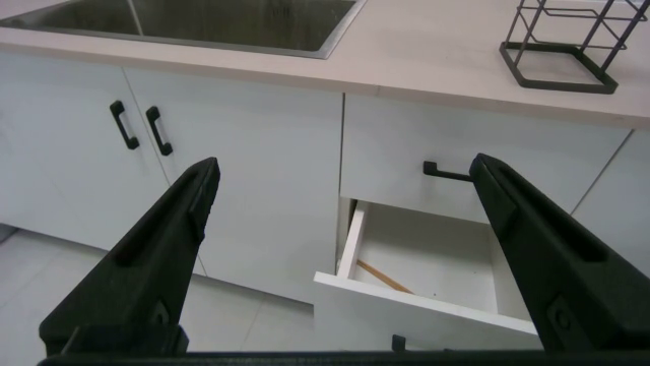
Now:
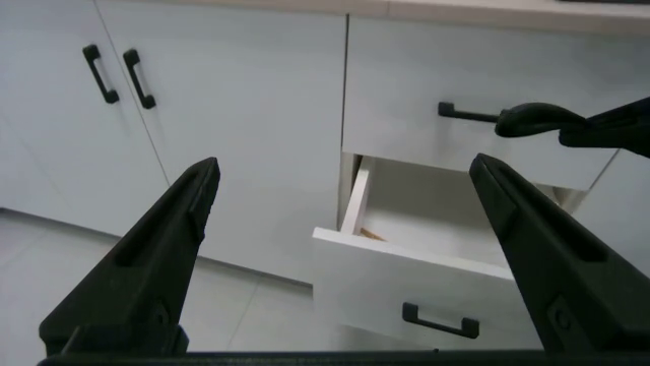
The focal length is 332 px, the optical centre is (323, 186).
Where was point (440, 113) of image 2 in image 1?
[424, 171]
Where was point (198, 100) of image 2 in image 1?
[211, 149]
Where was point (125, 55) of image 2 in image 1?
[147, 111]
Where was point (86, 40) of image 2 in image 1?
[112, 97]
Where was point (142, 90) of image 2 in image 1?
[161, 140]
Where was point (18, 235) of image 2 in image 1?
[36, 254]
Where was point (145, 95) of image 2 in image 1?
[163, 143]
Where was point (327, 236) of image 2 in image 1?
[326, 280]
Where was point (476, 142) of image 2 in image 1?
[458, 196]
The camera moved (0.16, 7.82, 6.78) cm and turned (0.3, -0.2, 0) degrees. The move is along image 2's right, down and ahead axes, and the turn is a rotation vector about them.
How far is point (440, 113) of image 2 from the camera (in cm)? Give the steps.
In image 1: (424, 171)
Lens distortion: small
With the camera's turn undone = (424, 171) rotated by (-0.3, 0.2, 0) degrees = (425, 173)
Parallax in y = 173 - 113 = 60 px
Pixels from centre = 173 - 186 = -13 px
Depth = (focal length · move down - pixels from centre · move ahead) / parallax = (332 · 7.82 - (-13) · 6.78) / 60 = (2596.24 - (-88.14)) / 60 = 2684.38 / 60 = 44.7 cm
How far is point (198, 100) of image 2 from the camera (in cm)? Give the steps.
In image 1: (211, 149)
Lens distortion: small
With the camera's turn undone = (211, 149) rotated by (-0.3, 0.2, 0) degrees = (212, 151)
Parallax in y = 151 - 100 = 51 px
Pixels from centre = 151 - 186 = -35 px
Depth = (focal length · move down - pixels from centre · move ahead) / parallax = (332 · 7.82 - (-35) · 6.78) / 51 = (2596.24 - (-237.3)) / 51 = 2833.54 / 51 = 55.6 cm
